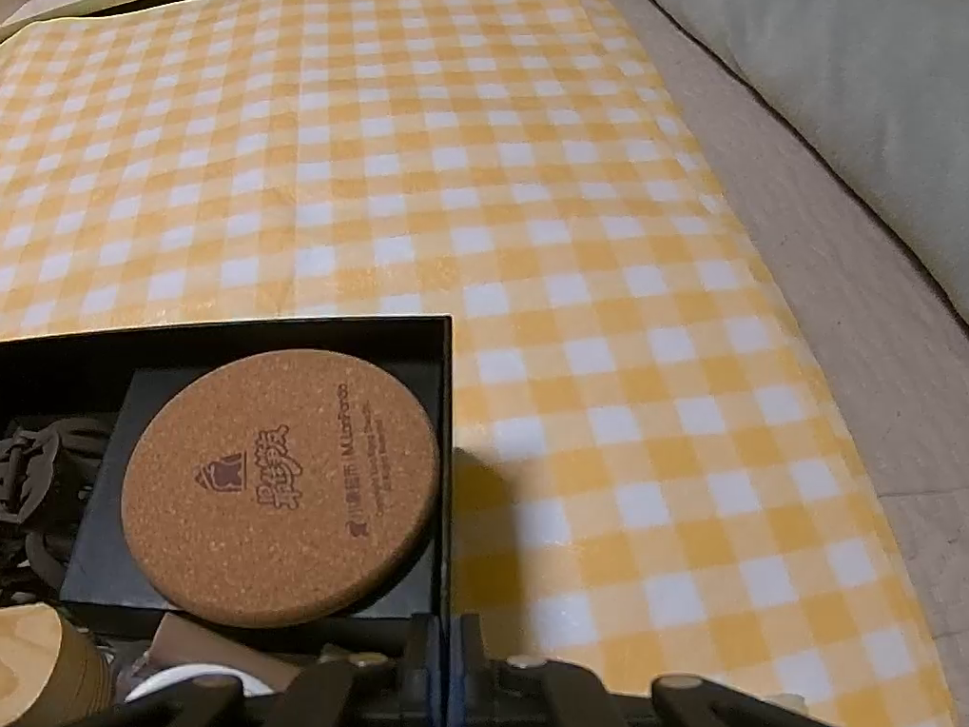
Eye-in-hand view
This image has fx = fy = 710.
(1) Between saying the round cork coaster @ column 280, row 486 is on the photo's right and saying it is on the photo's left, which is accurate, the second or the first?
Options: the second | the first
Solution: the second
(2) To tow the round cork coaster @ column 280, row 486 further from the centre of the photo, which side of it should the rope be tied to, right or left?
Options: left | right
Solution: left
